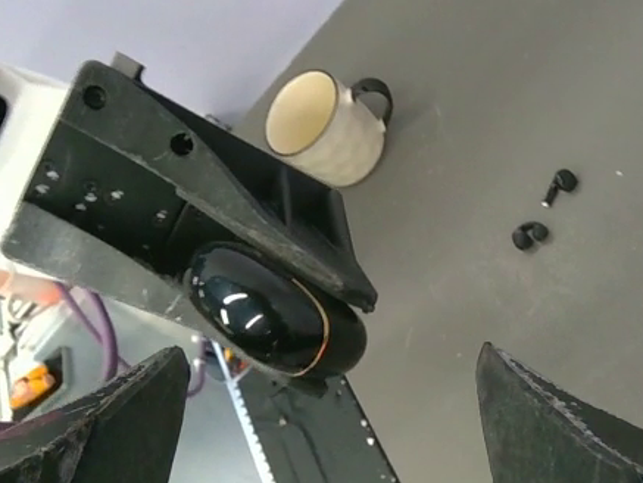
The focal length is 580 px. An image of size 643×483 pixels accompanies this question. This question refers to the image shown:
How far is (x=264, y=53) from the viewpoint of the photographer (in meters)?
0.768

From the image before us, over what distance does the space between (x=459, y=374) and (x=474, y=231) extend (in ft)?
0.400

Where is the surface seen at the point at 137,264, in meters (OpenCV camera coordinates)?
(-0.060, 0.008, 0.192)

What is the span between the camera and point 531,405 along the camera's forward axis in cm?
10.3

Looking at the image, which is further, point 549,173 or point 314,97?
point 314,97

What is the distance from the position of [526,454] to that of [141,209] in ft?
0.525

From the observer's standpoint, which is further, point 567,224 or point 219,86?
point 219,86

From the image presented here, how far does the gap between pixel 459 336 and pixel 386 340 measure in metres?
0.073

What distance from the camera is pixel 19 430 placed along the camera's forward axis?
0.092 metres

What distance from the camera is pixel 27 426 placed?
94 mm

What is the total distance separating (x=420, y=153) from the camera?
554 millimetres

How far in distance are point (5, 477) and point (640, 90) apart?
1.592 feet

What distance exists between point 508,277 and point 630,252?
0.302ft

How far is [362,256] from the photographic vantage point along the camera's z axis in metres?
0.559

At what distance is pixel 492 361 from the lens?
13.3 centimetres

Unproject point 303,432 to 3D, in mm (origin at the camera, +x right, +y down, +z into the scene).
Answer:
(-16, 179, 531)

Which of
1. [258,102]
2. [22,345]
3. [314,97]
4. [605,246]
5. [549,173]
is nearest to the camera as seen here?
[605,246]

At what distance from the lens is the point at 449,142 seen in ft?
1.759

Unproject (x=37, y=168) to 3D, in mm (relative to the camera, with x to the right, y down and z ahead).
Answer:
(-97, -25, 204)

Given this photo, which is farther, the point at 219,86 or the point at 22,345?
the point at 22,345

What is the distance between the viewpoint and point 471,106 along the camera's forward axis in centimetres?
53.2

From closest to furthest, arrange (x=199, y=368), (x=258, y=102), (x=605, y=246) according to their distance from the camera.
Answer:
1. (x=605, y=246)
2. (x=199, y=368)
3. (x=258, y=102)

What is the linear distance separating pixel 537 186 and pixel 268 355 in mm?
376
